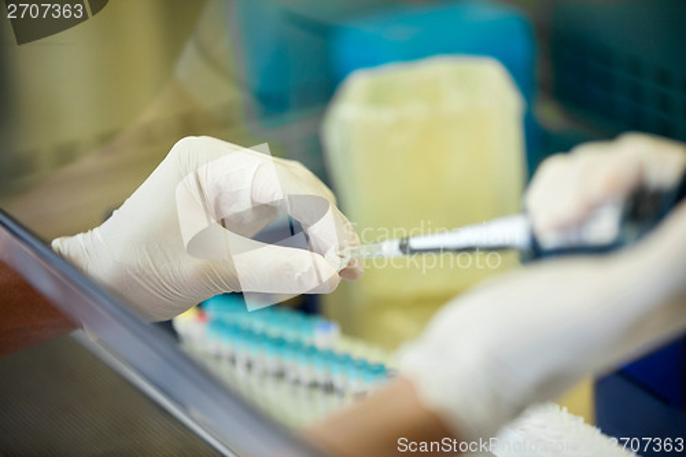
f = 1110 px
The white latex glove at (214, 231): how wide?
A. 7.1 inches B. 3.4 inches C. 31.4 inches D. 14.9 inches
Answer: B
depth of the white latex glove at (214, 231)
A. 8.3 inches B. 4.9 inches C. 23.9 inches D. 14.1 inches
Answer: C
